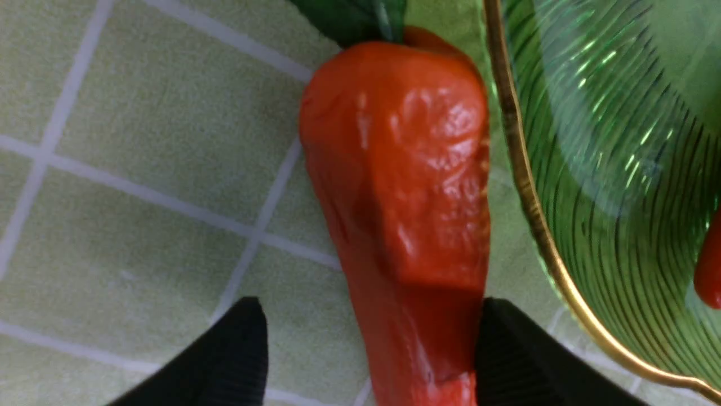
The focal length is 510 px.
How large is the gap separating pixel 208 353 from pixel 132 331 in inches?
1.68

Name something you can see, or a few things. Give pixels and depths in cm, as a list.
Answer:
- checked cloth (141, 141): 11.2 cm
- toy carrot (400, 168): 9.2 cm
- green plate (524, 180): 10.3 cm

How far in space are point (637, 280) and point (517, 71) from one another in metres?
0.072

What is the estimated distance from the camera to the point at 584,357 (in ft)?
0.546

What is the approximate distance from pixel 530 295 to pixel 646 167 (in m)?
0.052

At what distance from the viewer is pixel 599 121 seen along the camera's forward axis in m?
0.144

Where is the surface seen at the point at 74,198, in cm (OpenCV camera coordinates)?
(-6.3, -0.2, 11.1)

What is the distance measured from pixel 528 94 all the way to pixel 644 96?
42 millimetres

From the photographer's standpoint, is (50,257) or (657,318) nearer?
(50,257)

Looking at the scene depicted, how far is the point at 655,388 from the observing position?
0.181 meters

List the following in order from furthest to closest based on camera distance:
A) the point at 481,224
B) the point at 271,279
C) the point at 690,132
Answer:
the point at 690,132, the point at 271,279, the point at 481,224

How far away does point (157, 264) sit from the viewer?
12.0 centimetres

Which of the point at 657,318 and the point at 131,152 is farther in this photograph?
the point at 657,318

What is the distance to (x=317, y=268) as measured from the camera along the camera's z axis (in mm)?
132

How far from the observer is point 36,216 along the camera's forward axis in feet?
0.361

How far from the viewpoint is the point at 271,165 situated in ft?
0.400

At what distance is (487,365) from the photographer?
10.8 centimetres

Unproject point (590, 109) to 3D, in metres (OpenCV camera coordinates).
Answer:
(0.063, -0.028, 0.142)
